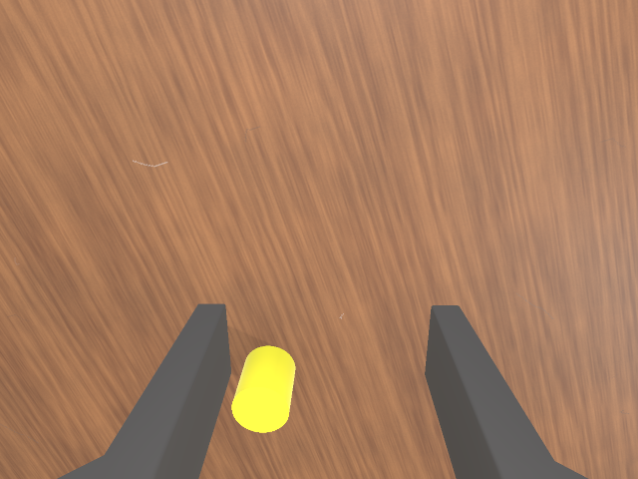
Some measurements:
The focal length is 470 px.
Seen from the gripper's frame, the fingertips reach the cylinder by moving 3.3 centimeters to the left, 10.8 centimeters down and 11.6 centimeters forward.
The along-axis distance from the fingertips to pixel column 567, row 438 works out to 14.9 centimeters.
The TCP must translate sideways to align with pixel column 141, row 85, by 9.2 centimeters to the left.
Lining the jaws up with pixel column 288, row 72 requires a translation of 1.9 centimeters to the left and 5.0 centimeters up.
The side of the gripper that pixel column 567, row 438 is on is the right.
